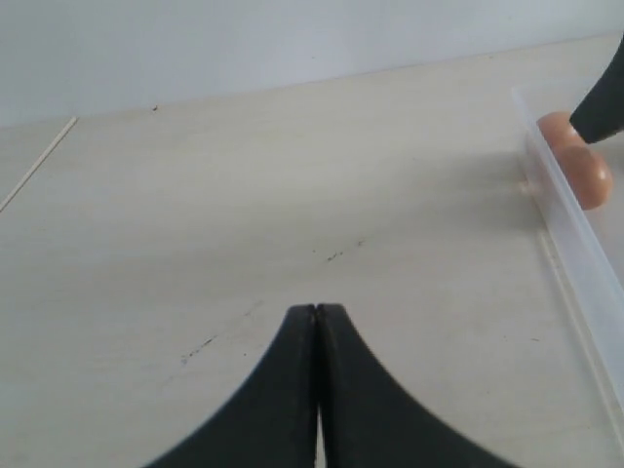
How far is the brown egg at pixel (x=588, y=175) from the end effector fingertips? [m]
0.314

